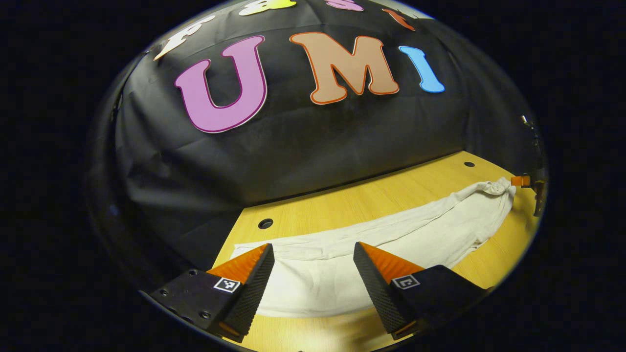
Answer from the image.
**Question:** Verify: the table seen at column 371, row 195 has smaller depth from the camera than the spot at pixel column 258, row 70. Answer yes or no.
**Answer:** No.

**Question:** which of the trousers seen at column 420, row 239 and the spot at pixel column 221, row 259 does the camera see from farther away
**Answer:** The spot at pixel column 221, row 259.

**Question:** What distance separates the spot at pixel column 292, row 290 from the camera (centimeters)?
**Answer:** 22.3 cm.

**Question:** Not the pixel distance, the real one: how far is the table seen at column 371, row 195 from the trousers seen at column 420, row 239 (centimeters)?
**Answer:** 24.5 cm.

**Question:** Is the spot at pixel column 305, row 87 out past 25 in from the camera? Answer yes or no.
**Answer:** No.

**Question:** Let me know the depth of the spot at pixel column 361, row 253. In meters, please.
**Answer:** 0.119 m.

